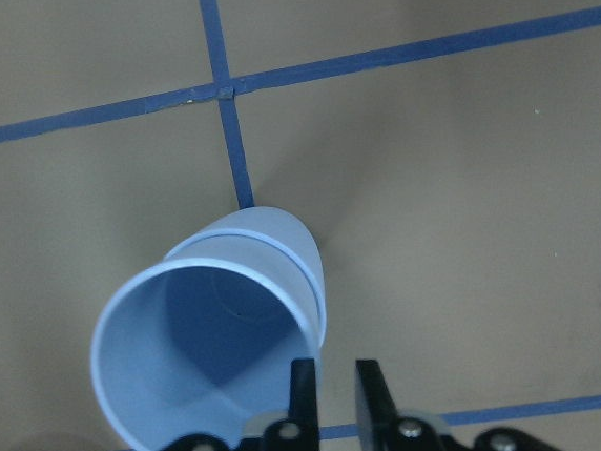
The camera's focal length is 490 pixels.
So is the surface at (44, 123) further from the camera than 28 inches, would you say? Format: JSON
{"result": false}
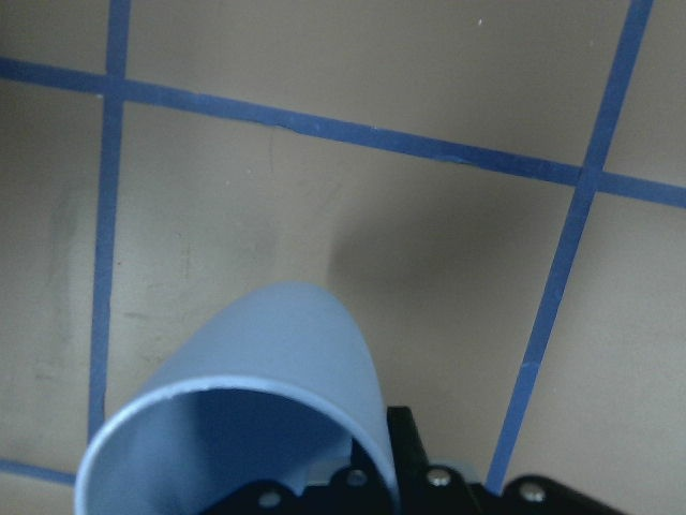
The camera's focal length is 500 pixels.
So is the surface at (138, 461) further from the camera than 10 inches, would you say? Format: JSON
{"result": false}
